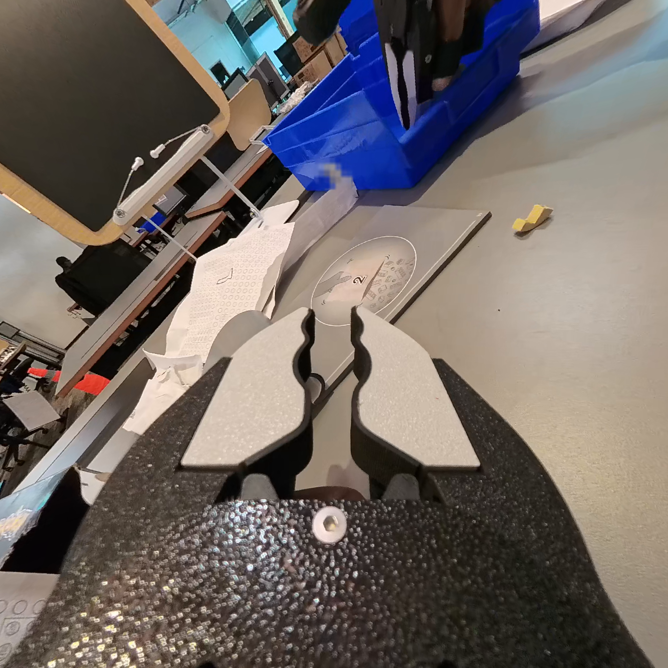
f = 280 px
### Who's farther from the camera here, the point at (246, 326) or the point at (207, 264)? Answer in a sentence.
Of the point at (246, 326) and the point at (207, 264), the one sitting further away is the point at (207, 264).

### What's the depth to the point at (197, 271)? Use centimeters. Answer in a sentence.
The z-distance from the camera to the point at (197, 271) is 41.2 cm.

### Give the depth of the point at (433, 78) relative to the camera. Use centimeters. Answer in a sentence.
The range from the camera to the point at (433, 78) is 27.0 cm.

